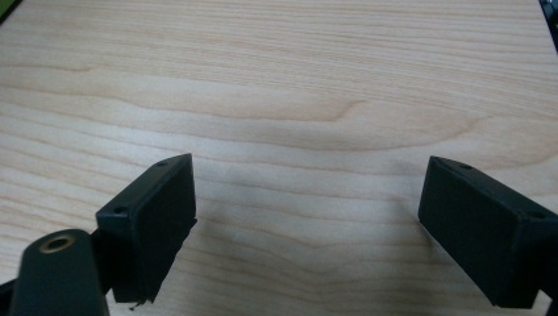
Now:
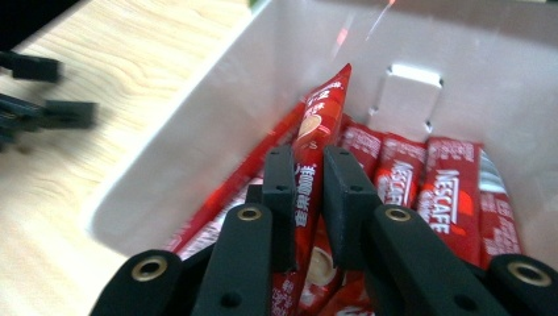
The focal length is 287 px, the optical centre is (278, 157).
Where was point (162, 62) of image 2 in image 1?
out of view
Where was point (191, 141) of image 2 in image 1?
out of view
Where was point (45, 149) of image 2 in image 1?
out of view
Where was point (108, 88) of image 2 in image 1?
out of view
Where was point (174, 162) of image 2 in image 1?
out of view
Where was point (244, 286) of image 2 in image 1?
on the gripper
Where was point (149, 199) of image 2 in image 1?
out of view
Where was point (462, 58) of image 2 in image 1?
out of view
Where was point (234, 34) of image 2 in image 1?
out of view
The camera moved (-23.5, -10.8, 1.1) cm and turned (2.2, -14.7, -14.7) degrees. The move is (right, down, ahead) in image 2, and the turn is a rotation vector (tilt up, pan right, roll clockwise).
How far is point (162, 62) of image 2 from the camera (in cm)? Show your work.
Same point in image 1: out of view, so can't triangulate
Depth by eye ≈ 29.8 cm
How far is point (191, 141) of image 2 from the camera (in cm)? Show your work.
Same point in image 1: out of view, so can't triangulate
Depth by eye ≈ 10.8 cm
